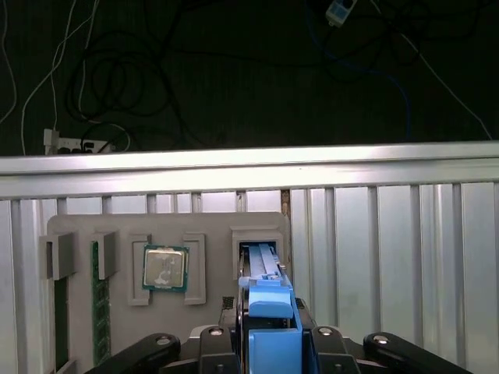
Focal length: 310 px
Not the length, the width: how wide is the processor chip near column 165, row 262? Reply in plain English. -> It measures about 35 mm.
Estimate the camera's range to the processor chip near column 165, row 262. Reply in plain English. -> The processor chip near column 165, row 262 sits about 253 mm away.
